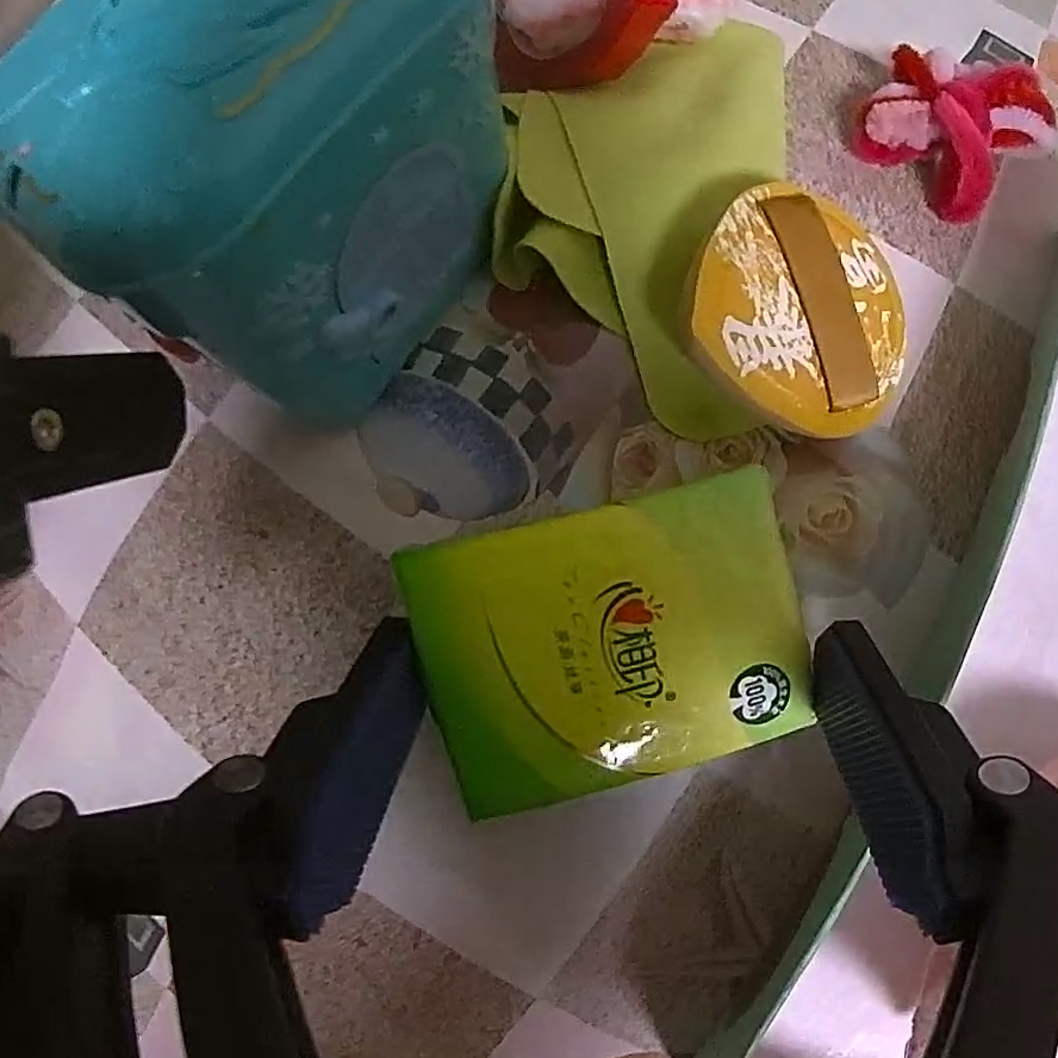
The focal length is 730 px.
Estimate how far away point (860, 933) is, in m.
0.12
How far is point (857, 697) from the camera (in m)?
0.09
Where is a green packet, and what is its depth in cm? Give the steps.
Pixel: (602, 647)
Edges: (427, 689), (797, 600)
Apparent span = √((797 - 427)² + (689 - 600)²) = 381 px
Actual span ≈ 6.1 cm
Distance = focal length · actual span / apparent span = 730 · 6.1 / 381 = 11.7 cm
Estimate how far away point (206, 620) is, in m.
0.14
